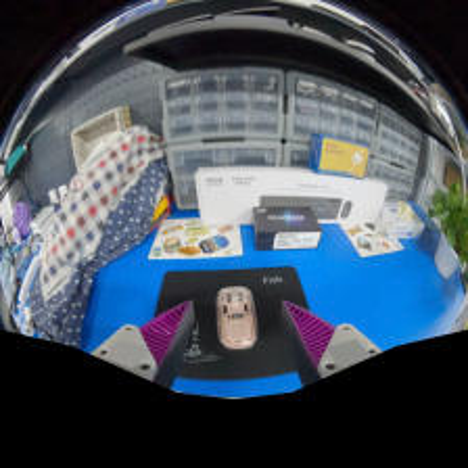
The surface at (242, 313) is 0.022 metres above the tabletop.
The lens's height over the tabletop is 0.280 metres.
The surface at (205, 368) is 0.000 metres above the tabletop.
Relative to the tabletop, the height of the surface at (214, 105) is 0.295 metres.
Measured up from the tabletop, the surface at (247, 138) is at 0.209 metres.
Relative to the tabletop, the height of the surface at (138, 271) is 0.000 metres.
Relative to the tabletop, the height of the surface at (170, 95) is 0.336 metres.
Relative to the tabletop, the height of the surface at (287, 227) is 0.053 metres.
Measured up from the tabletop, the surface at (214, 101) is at 0.305 metres.
